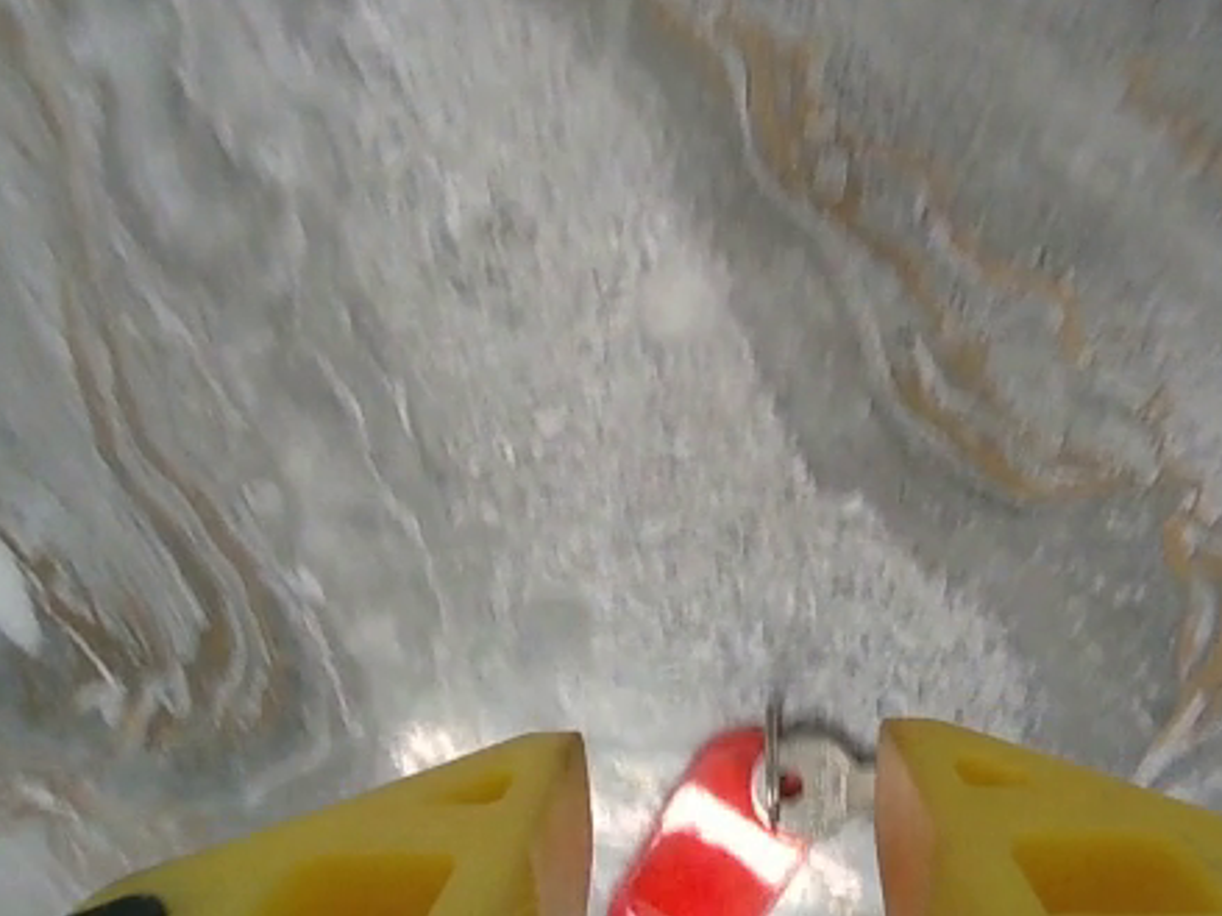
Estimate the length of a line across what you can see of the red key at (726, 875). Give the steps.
True size ≈ 2.2 cm
Opposite edges: (655, 829), (772, 904)
Apparent size = sqrt((772 - 655)^2 + (904 - 829)^2) = 139 px
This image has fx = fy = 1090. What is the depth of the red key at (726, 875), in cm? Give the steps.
Depth = focal length * true size / apparent size = 1090 * 2.2 / 139 = 17.3 cm
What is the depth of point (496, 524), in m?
0.168
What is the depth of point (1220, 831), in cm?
7.0
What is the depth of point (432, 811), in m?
0.075
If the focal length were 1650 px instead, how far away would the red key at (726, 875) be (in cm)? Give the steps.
Depth = focal length * true size / apparent size = 1650 * 2.2 / 139 = 26.1 cm
